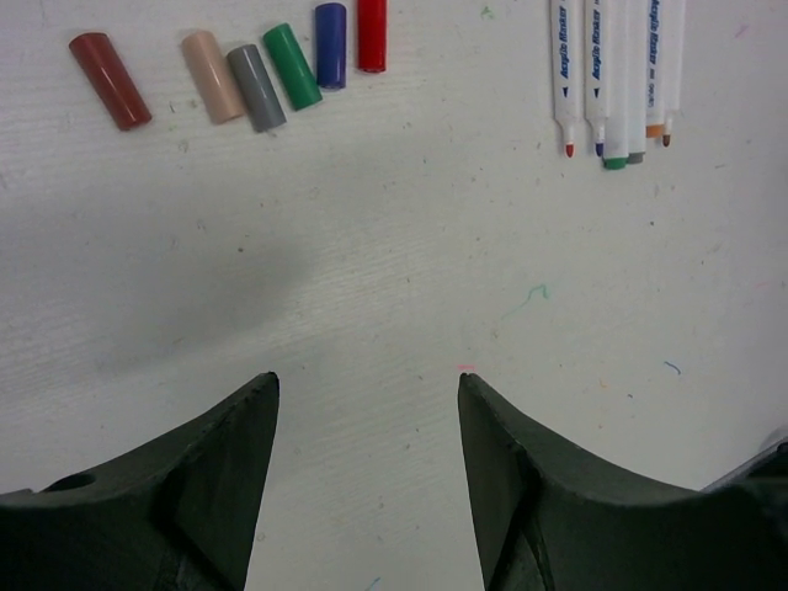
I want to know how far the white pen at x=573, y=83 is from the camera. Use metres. 0.243
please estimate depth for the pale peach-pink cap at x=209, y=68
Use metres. 0.175
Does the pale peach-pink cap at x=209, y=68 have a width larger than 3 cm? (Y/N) N
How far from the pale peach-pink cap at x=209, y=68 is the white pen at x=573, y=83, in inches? 6.8
